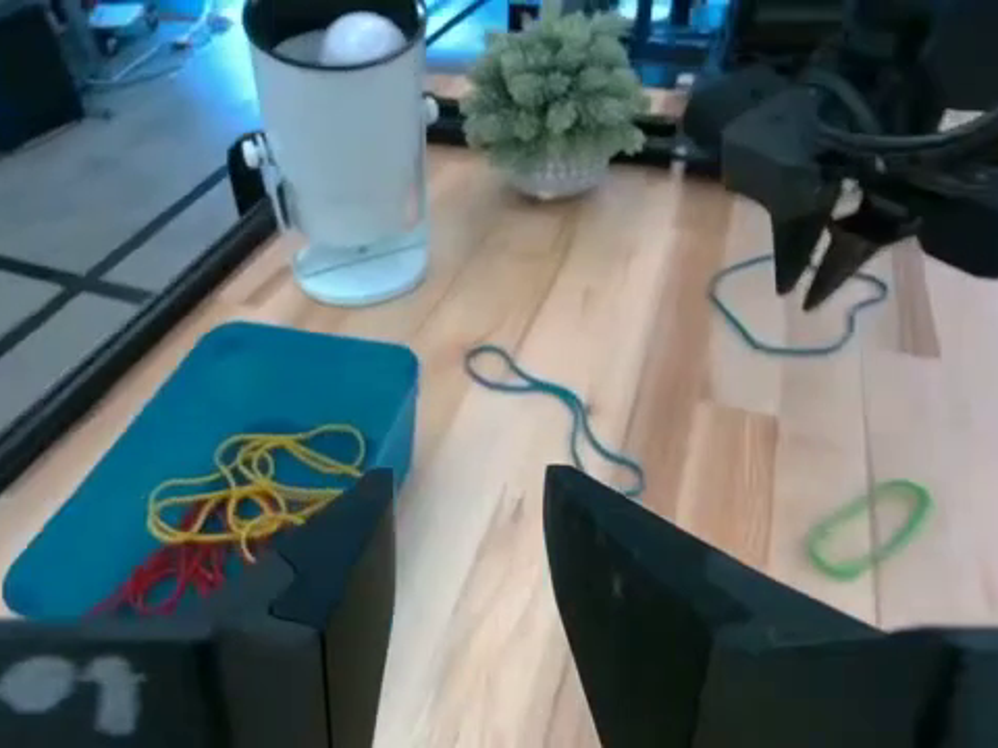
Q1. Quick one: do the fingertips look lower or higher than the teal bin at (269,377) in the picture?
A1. Lower.

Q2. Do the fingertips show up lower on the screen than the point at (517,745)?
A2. No.

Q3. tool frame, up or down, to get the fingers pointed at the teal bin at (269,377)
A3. Down.

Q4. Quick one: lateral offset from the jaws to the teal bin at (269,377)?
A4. Left by 96 mm.

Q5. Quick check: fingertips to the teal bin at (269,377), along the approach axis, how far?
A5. 275 mm.

